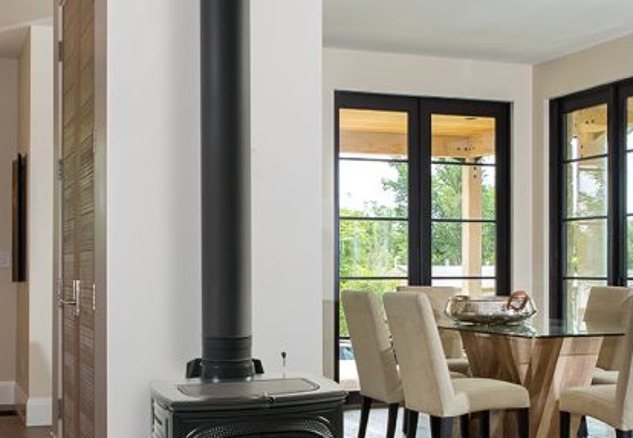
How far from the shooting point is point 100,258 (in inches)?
150

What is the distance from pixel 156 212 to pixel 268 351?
2.18 ft

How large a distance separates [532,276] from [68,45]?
433 centimetres

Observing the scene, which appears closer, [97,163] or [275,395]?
[275,395]

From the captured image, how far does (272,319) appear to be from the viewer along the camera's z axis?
380 centimetres

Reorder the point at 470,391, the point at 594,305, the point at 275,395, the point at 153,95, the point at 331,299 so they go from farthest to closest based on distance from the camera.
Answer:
the point at 331,299 > the point at 594,305 > the point at 470,391 > the point at 153,95 > the point at 275,395

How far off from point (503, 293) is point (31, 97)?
380 cm

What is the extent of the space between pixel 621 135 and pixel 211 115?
15.3 ft

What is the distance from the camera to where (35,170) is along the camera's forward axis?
262 inches

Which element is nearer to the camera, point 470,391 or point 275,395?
point 275,395

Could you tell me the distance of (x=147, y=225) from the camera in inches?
145

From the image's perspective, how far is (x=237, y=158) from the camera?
3215 millimetres

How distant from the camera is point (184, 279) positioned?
12.3 ft

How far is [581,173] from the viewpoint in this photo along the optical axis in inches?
299

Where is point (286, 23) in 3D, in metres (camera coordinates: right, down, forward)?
(-0.11, -0.74, 3.86)

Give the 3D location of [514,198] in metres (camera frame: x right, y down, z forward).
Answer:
(1.55, -0.16, 7.91)

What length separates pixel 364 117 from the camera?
301 inches

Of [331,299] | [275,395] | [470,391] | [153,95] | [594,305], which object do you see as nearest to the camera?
[275,395]

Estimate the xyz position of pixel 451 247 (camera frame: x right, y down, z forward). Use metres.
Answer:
(1.05, 0.22, 7.81)

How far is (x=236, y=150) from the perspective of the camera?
3212 millimetres

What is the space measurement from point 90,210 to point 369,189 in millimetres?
3709

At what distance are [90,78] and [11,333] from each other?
12.5ft

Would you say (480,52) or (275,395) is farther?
(480,52)
